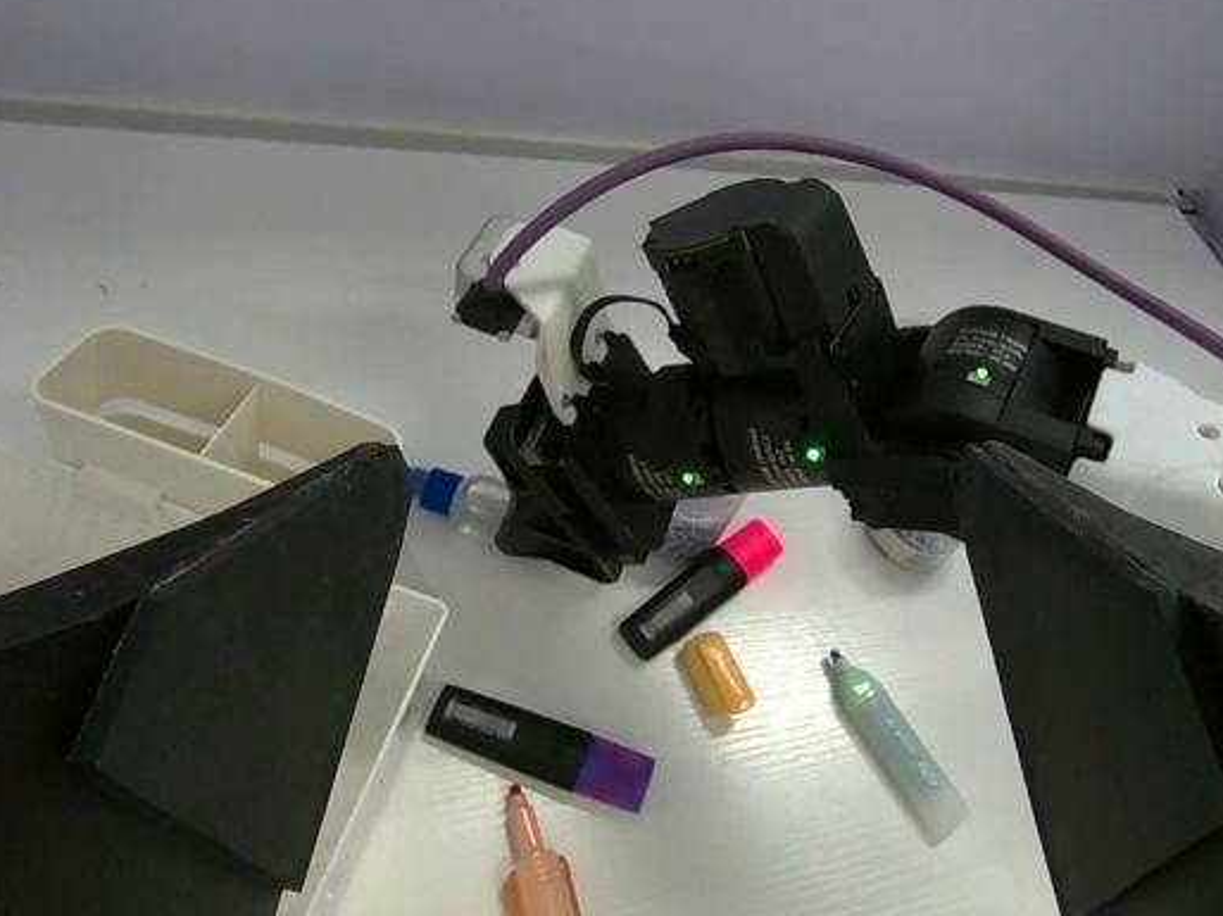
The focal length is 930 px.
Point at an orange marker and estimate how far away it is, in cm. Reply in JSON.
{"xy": [548, 874], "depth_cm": 38.6}
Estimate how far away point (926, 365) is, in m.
0.324
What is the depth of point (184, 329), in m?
0.505
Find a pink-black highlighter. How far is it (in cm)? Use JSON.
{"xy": [712, 581], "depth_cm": 49.2}
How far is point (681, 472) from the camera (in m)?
0.376
